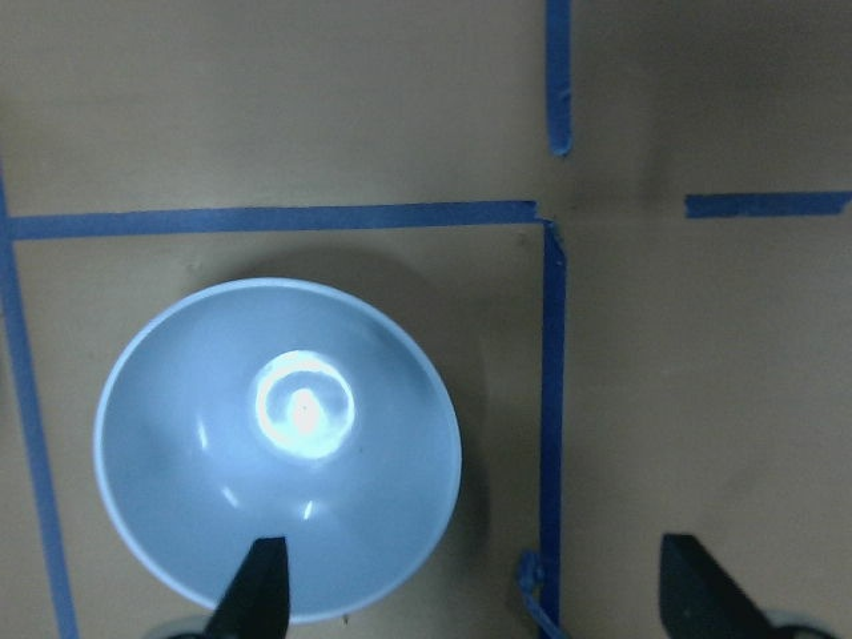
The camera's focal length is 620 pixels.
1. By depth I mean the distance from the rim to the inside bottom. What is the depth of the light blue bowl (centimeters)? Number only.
5
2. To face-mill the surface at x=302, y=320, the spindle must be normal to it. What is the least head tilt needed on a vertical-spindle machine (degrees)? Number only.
38
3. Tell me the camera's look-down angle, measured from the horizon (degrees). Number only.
77
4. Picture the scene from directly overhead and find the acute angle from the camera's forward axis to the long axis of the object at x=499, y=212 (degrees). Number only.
87
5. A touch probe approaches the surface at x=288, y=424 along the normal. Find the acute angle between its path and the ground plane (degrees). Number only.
88
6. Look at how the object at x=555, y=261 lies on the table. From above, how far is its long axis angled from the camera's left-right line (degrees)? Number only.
88
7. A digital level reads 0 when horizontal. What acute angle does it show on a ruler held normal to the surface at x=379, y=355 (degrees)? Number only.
48
